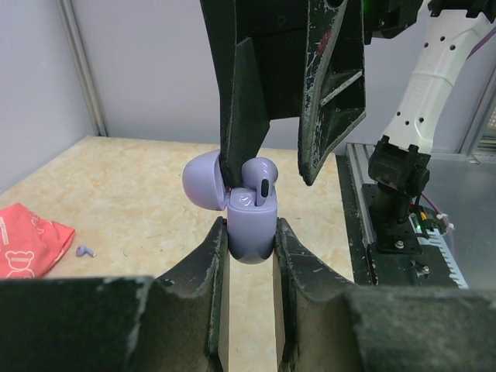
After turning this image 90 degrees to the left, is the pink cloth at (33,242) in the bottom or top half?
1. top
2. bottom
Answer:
2. bottom
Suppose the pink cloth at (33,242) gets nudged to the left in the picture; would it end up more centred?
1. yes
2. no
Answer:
2. no
